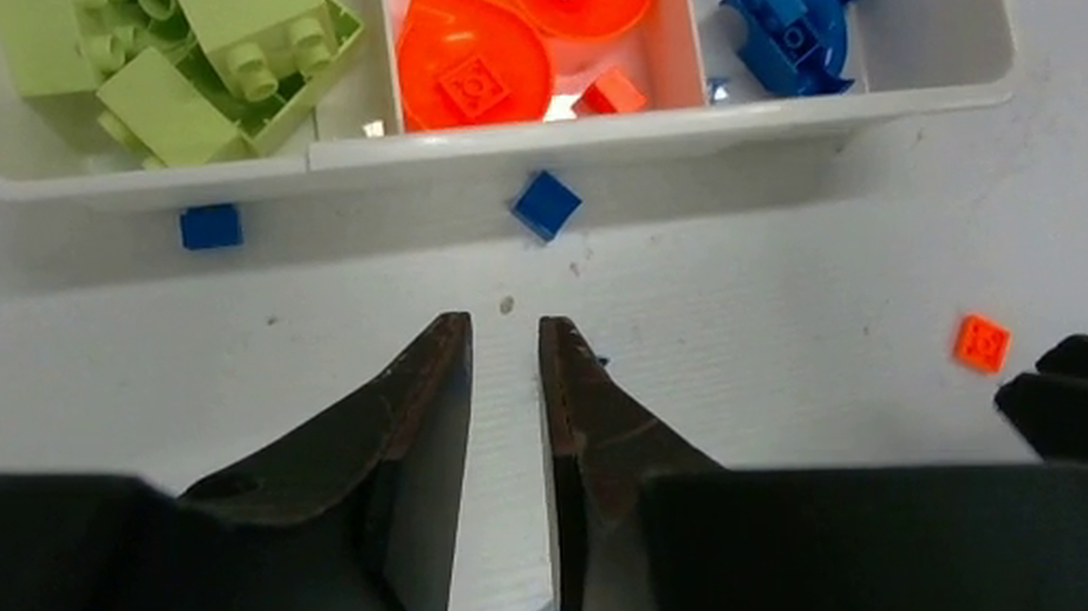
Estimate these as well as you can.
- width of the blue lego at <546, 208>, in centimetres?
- 1.6 centimetres
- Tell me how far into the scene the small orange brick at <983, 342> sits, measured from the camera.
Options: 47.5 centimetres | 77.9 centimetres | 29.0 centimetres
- 29.0 centimetres
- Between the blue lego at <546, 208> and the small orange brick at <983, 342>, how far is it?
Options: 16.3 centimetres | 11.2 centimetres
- 16.3 centimetres
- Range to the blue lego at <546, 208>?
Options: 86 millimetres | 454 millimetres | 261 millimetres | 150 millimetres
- 261 millimetres
